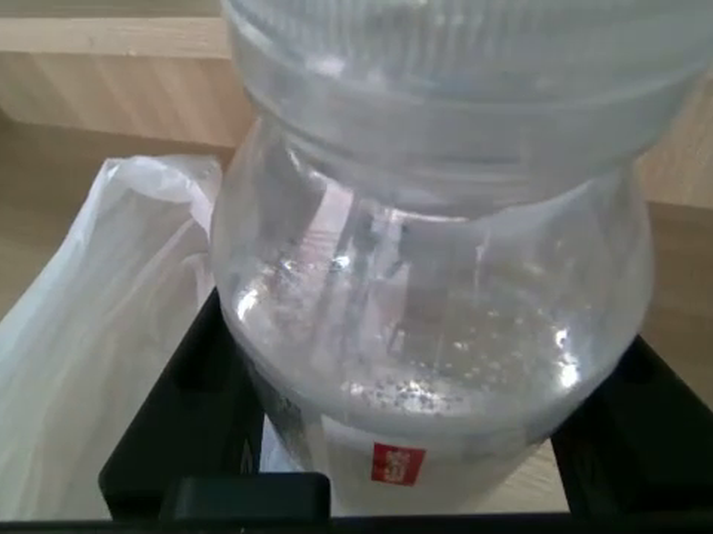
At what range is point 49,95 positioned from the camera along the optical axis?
0.73 meters

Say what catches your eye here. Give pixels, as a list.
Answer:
- water bottle (432, 282)

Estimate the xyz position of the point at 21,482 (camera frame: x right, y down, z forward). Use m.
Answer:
(-0.277, 0.179, 0.395)

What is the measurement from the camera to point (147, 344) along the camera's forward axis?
0.47m

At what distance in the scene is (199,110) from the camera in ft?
2.09

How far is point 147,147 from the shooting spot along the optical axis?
70.7cm

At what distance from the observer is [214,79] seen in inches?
22.87

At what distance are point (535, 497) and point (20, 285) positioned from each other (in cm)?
60.2

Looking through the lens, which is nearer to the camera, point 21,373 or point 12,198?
point 21,373

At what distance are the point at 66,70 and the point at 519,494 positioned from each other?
758mm

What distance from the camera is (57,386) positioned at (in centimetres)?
42.2

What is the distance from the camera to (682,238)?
0.48 meters

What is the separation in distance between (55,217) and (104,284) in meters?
0.30

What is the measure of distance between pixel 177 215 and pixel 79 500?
265 millimetres

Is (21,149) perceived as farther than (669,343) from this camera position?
Yes

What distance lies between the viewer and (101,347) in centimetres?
45.7

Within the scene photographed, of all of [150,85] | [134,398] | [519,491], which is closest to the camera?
[519,491]

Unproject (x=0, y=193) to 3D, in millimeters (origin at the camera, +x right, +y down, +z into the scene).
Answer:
(-534, -111, 716)
